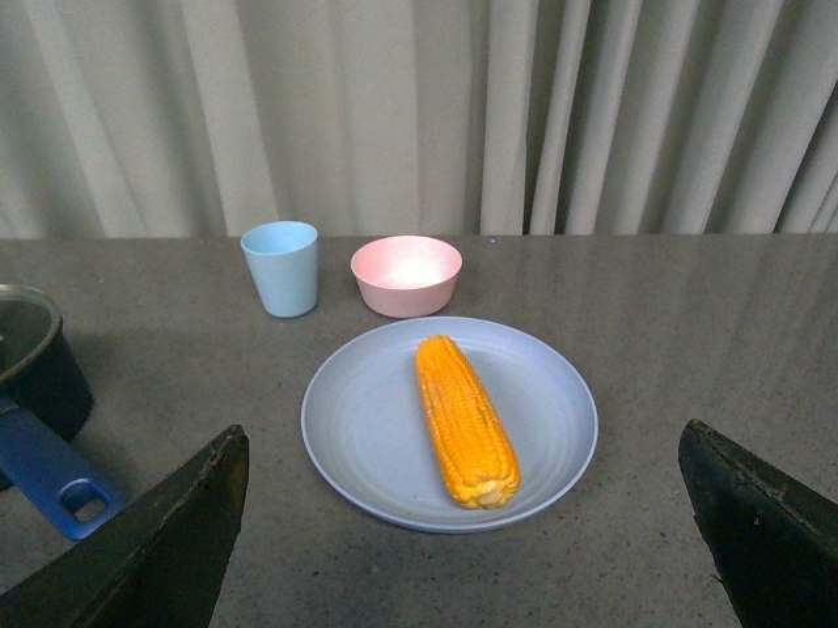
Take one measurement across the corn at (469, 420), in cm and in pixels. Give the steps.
Actual size ≈ 4.8 cm
Opposite edges: (429, 434), (495, 412)
Size in pixels = sqrt((495 - 429)^2 + (434 - 412)^2) = 70 px
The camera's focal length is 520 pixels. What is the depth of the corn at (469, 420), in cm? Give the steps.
Depth = focal length * actual size / size in pixels = 520 * 4.8 / 70 = 35.7 cm
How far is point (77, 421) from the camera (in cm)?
40.7
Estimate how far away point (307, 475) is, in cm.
37.2
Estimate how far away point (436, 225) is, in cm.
71.9
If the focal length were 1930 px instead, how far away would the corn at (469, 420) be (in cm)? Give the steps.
Depth = focal length * actual size / size in pixels = 1930 * 4.8 / 70 = 132.3 cm
